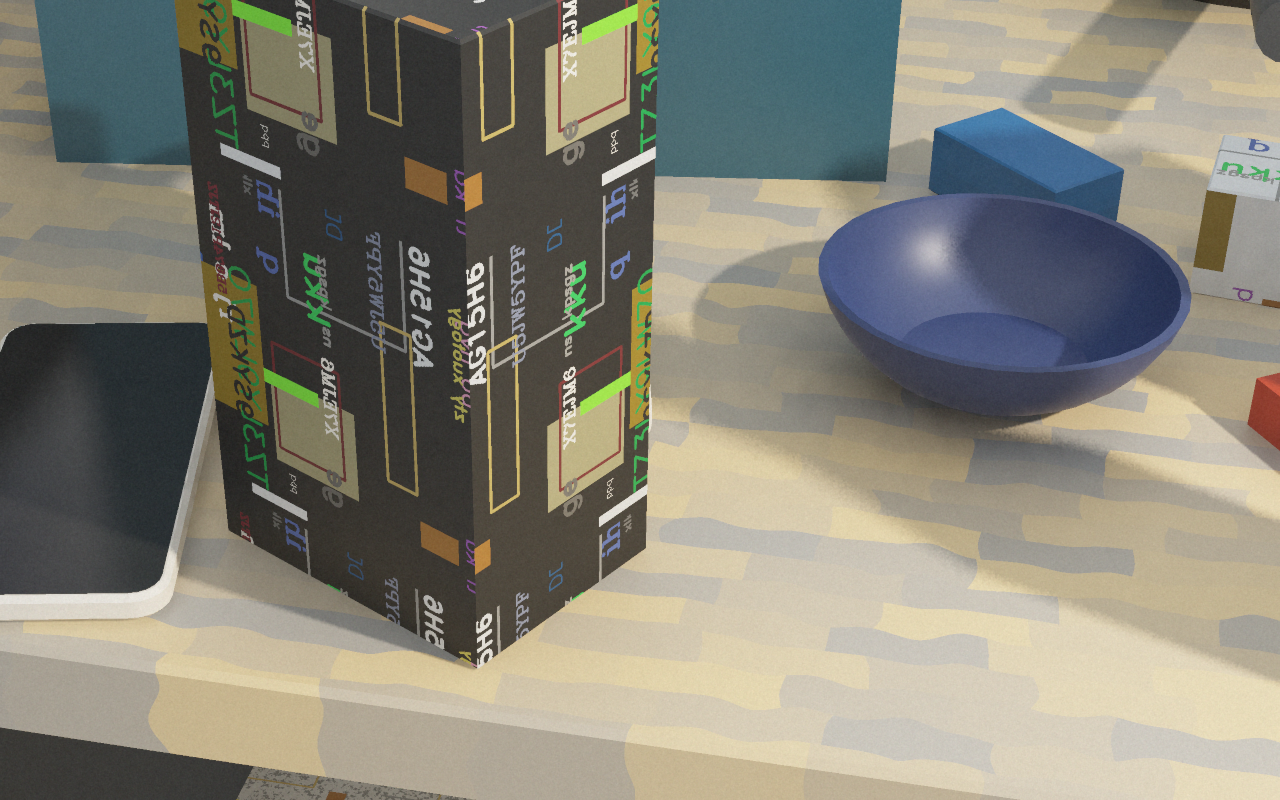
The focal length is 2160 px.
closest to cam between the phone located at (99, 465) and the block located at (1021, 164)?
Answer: the phone
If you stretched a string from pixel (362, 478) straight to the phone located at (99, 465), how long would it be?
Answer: approximately 0.103 m
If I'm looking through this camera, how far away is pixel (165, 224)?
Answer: approximately 0.742 m
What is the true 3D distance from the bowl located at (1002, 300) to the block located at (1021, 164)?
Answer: approximately 0.067 m
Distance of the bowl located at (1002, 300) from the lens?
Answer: approximately 0.694 m
